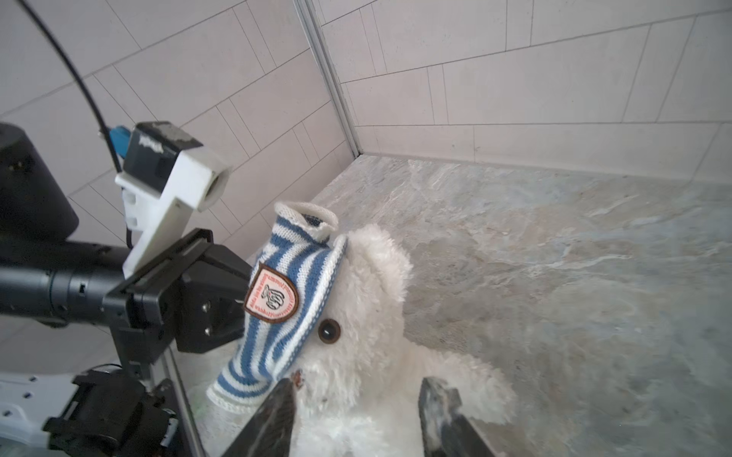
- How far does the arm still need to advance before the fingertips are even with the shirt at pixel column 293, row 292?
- 8.1 cm
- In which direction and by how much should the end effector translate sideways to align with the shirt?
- 3.8 cm left
